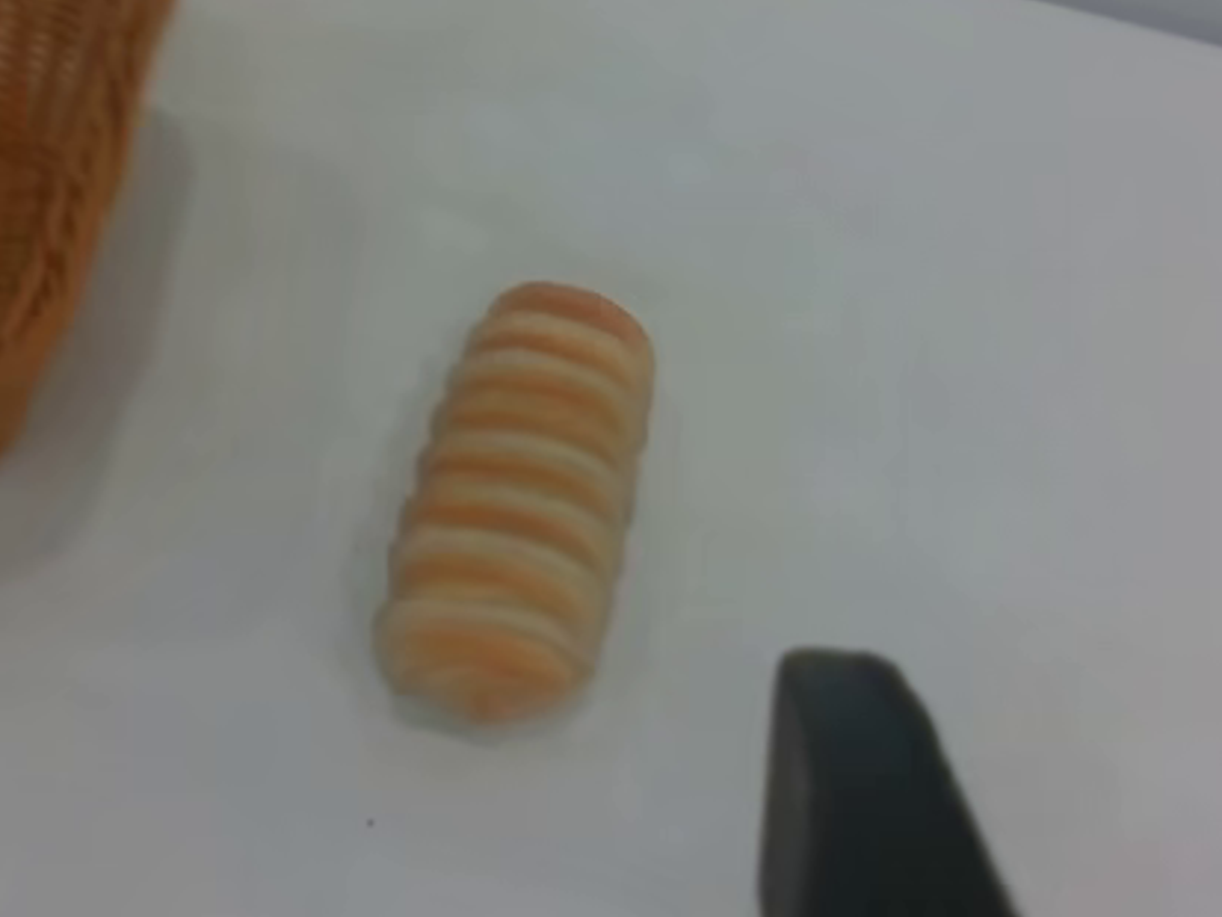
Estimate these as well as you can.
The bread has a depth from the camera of 19.9 inches.
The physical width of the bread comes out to 2.5 inches.
